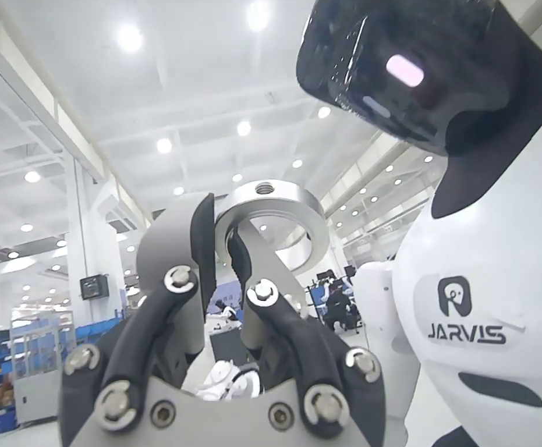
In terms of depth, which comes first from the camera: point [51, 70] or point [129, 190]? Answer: point [51, 70]
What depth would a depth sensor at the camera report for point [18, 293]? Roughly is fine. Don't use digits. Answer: five hundred eighty-five centimetres
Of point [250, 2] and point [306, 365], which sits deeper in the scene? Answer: point [250, 2]
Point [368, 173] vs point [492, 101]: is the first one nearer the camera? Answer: no
